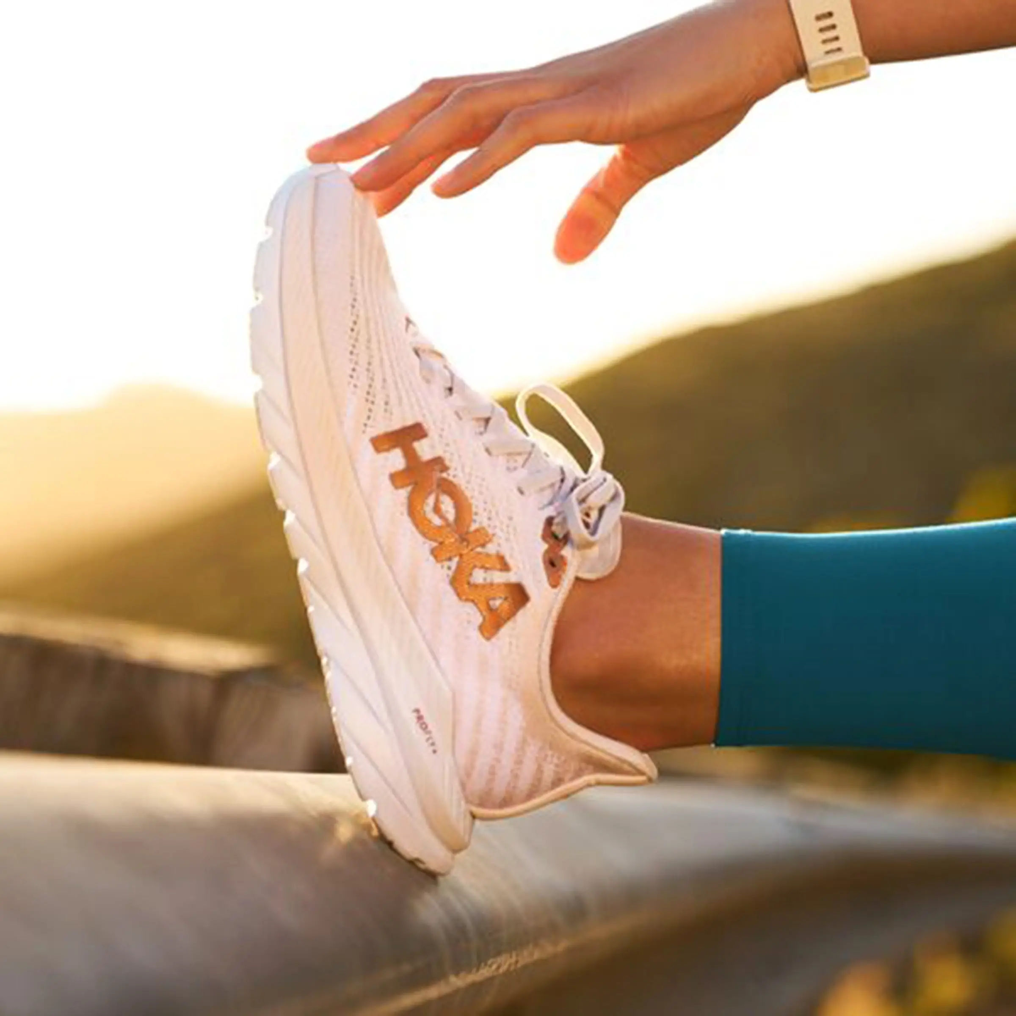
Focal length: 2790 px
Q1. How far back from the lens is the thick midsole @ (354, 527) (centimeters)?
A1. 108.6cm

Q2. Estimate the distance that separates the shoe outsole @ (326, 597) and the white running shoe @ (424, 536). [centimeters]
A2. 4.9cm

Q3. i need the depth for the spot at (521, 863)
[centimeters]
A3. 107.2cm

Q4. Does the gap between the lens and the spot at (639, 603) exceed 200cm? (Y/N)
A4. N

